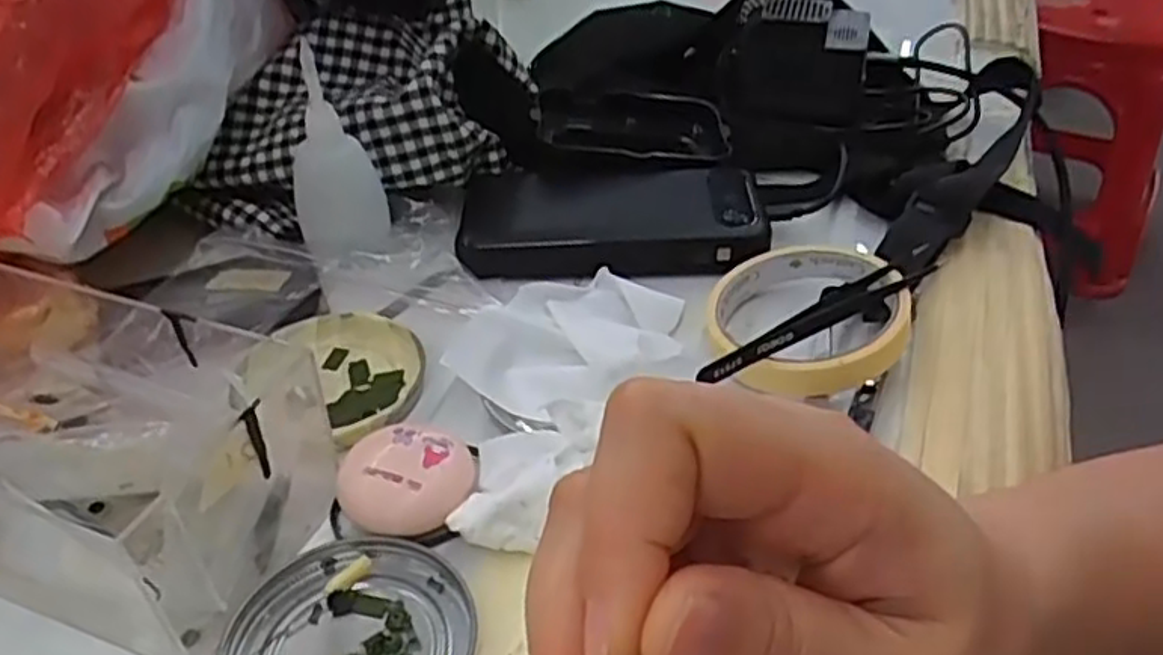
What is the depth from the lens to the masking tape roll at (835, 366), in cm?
39.7
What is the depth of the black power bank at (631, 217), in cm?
46.4
